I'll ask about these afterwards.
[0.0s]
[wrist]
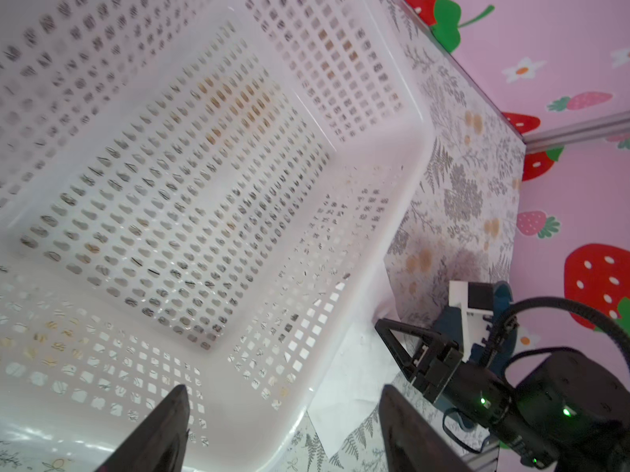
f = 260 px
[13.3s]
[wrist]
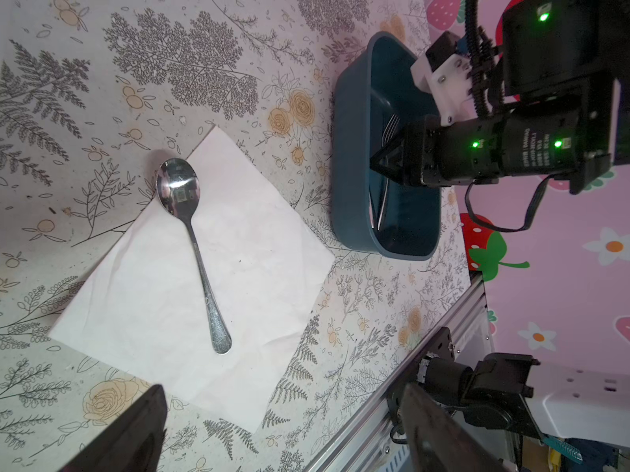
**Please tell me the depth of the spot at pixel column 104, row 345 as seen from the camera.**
0.164 meters

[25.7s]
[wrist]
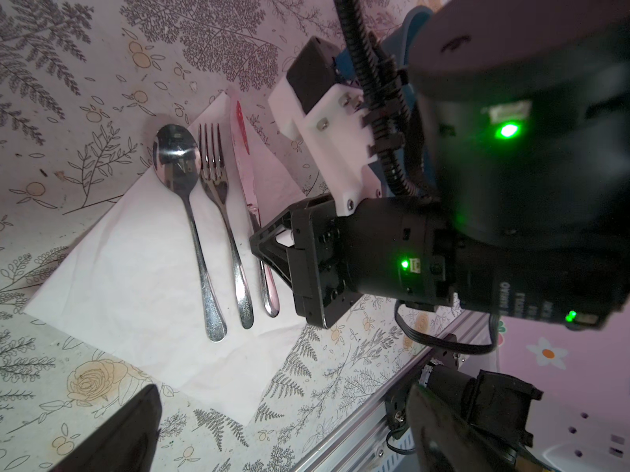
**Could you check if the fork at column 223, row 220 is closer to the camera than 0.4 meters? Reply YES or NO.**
YES

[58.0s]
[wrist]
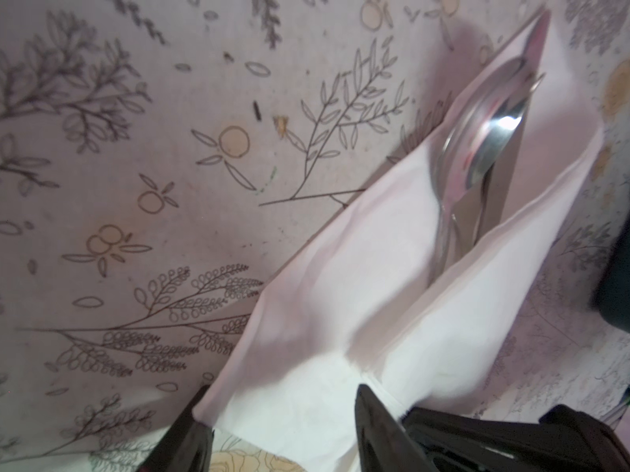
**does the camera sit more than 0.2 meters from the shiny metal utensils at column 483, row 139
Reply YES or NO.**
NO

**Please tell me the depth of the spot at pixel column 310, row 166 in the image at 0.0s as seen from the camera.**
0.328 meters

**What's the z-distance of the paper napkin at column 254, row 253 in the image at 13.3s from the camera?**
0.261 meters

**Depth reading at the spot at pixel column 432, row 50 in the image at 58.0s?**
0.101 meters

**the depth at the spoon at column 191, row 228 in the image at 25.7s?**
0.205 meters

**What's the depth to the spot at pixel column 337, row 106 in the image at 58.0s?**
0.088 meters

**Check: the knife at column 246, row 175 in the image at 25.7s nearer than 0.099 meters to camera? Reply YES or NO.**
NO

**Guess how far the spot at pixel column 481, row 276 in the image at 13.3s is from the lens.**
0.661 meters

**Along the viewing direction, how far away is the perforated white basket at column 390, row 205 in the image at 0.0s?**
0.265 meters

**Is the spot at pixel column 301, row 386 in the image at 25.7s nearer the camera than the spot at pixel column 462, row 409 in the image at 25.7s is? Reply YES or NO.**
YES

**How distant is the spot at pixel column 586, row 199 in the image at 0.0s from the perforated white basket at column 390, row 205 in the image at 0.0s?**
0.708 meters

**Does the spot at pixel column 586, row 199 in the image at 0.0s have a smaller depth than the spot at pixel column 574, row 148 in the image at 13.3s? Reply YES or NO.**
NO

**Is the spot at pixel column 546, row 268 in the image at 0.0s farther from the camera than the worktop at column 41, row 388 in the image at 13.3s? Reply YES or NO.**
YES

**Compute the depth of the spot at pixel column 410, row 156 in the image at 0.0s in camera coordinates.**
0.286 meters

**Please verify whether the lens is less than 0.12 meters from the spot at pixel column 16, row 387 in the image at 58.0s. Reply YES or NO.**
YES

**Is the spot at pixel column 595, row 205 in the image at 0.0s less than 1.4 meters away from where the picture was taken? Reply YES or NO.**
YES

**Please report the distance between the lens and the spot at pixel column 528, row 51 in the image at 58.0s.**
0.123 meters

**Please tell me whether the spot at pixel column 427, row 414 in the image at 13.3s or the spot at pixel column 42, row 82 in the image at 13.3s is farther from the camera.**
The spot at pixel column 42, row 82 in the image at 13.3s

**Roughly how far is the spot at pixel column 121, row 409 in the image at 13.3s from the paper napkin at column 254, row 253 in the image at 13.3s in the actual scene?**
0.157 meters

